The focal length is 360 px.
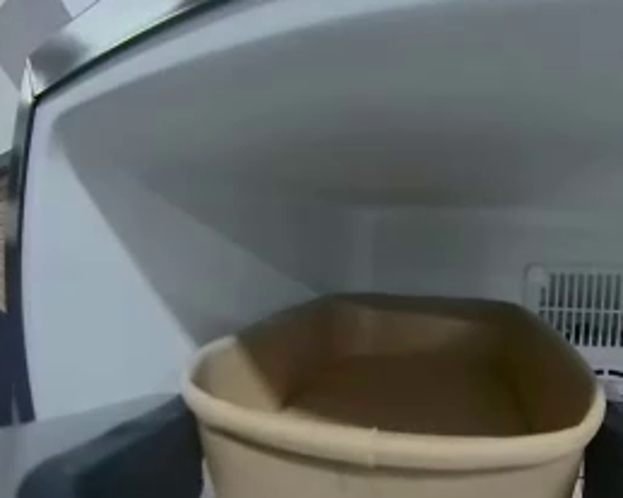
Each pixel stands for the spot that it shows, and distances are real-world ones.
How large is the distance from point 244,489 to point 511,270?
0.20 meters

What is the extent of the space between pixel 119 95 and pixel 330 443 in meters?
0.09

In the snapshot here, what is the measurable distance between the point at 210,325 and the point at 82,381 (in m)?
0.05

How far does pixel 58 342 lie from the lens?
108mm

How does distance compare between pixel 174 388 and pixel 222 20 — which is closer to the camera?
pixel 222 20

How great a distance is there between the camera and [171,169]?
13.3cm

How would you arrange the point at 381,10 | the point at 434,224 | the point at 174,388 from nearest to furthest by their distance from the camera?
the point at 381,10
the point at 174,388
the point at 434,224

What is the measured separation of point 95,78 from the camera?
0.08m

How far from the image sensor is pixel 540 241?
202mm

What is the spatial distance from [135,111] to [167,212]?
0.05 m

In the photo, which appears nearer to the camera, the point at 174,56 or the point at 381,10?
the point at 381,10

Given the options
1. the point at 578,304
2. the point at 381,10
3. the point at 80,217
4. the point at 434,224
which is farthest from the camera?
the point at 434,224

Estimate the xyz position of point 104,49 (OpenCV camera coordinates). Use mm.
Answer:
(-51, -46, 76)

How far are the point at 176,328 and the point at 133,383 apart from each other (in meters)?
0.03

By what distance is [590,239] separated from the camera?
0.18 meters

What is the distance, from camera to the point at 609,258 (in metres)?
0.18

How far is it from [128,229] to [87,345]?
41 millimetres

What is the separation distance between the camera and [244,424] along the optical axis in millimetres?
68

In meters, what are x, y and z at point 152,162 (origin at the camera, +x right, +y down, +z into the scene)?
(-0.057, -0.030, 0.125)

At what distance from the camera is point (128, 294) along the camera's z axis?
12.6 centimetres

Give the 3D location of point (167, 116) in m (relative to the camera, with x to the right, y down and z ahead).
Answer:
(-0.038, -0.033, 0.090)

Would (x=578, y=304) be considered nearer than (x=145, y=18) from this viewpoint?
No

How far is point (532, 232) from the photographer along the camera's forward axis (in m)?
0.20
